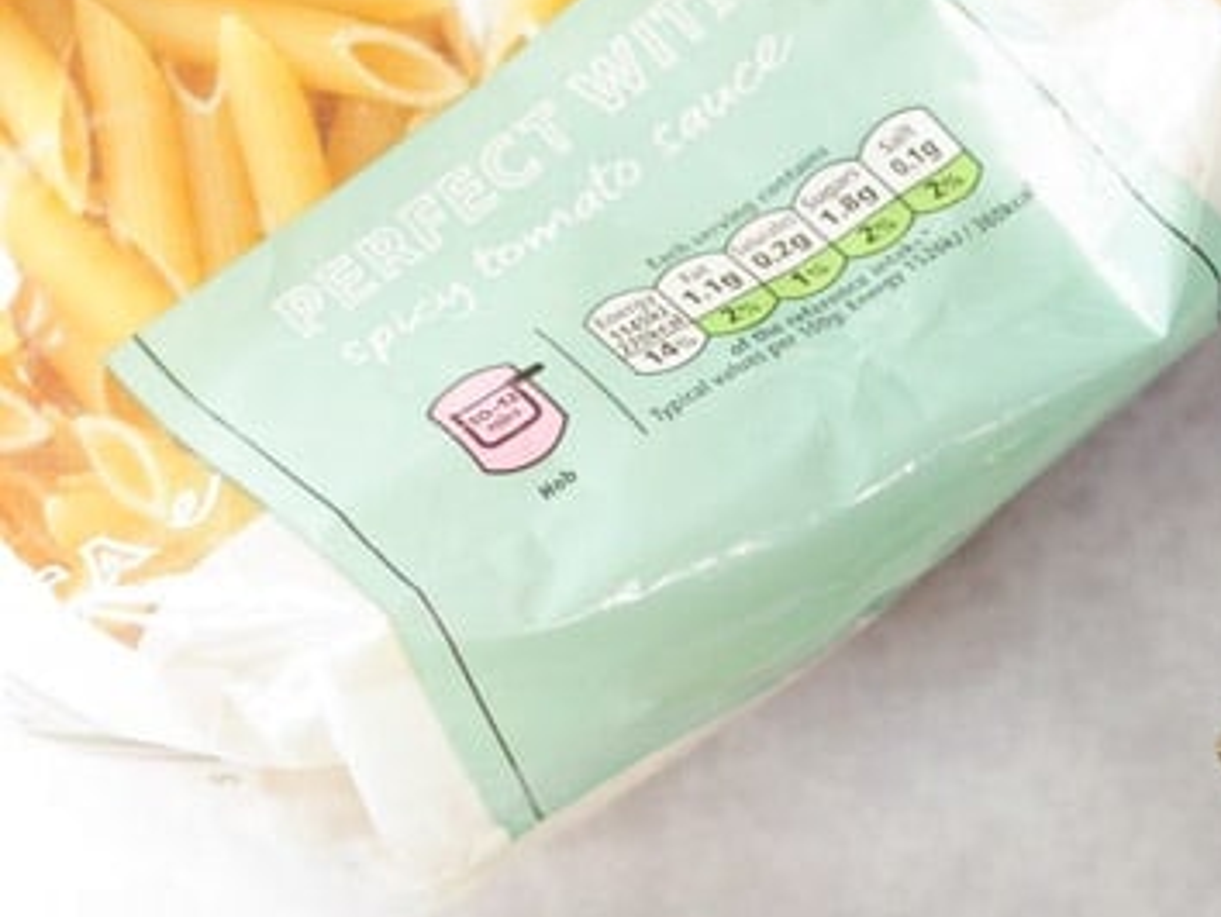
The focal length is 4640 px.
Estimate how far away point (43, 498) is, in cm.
45.3
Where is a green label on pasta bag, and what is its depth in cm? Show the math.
Location: (684, 325)
Edge pixels: (312, 542), (1067, 98)
Size in the image = sqrt((1067 - 312)**2 + (542 - 98)**2) = 876 px
True size ~ 8.7 cm
Distance = focal length * true size / size in the image = 4640 * 8.7 / 876 = 46.1 cm
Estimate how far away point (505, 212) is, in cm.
45.8
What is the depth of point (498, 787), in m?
0.464
